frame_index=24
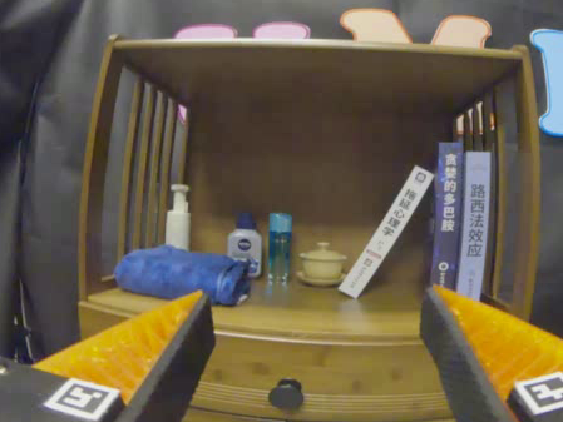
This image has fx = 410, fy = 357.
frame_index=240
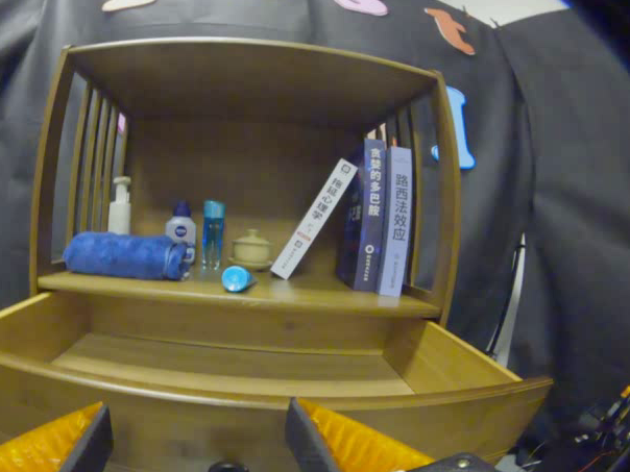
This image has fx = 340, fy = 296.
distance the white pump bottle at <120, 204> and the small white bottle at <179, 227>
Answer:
about 12.4 centimetres
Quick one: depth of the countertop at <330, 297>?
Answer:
about 43.7 centimetres
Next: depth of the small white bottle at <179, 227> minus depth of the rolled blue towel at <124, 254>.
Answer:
about 21.4 centimetres
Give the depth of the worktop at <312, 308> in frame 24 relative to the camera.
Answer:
about 55.3 centimetres
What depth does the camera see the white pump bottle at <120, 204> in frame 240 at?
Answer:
about 55.3 centimetres
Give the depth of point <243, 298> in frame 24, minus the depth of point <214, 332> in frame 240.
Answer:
11.0 centimetres
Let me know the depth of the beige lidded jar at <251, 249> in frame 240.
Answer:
about 60.3 centimetres
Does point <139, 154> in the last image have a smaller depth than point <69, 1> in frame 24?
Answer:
yep
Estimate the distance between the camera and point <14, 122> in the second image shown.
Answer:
about 53.5 centimetres
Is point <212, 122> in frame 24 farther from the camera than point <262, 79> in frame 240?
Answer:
yep
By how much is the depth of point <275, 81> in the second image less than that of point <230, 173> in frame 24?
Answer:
28.9 centimetres
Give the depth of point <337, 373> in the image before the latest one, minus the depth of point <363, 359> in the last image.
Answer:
-6.7 centimetres
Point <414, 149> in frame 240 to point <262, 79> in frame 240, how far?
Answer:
about 27.2 centimetres
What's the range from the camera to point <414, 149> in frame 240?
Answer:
about 53.2 centimetres
